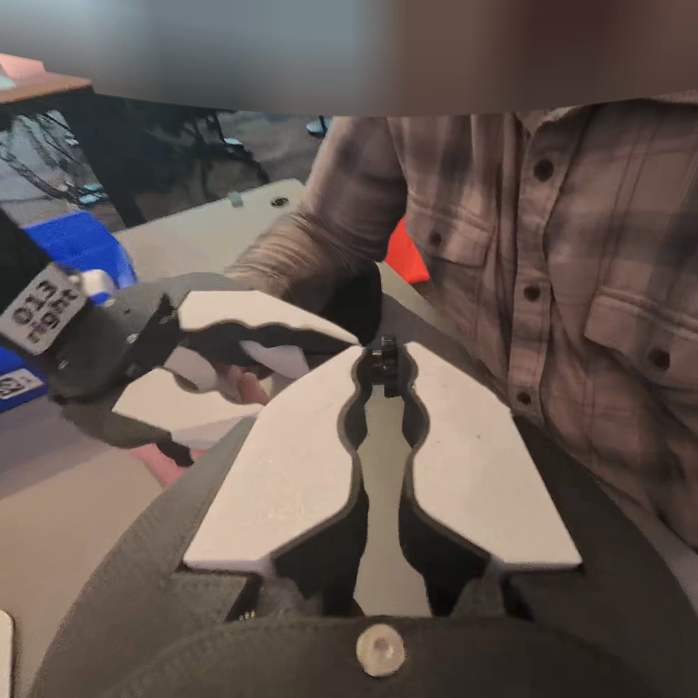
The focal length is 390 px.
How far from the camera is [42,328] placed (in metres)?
0.211

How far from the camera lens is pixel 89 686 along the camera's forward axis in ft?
0.160

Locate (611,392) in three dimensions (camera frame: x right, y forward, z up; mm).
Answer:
(196, 267, -32)

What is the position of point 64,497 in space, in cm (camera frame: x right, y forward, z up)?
(-27.1, 38.9, -14.5)

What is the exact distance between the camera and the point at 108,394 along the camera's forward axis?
0.639 feet

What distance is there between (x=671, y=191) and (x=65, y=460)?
0.547 metres

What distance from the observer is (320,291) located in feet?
1.445

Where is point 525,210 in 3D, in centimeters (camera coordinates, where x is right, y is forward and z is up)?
(12.8, 27.5, 9.8)

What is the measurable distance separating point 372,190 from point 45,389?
1.436 feet

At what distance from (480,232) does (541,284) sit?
6.4cm

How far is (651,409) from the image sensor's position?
25.3cm

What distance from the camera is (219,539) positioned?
6.6 centimetres

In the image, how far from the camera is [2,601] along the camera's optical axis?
33.0 cm

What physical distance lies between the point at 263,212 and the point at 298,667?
2.476 ft

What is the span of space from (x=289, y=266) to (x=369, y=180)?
0.387 ft

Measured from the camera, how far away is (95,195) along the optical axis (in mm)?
2636

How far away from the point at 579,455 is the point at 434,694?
32.7 cm

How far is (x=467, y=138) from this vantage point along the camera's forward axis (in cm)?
30.7
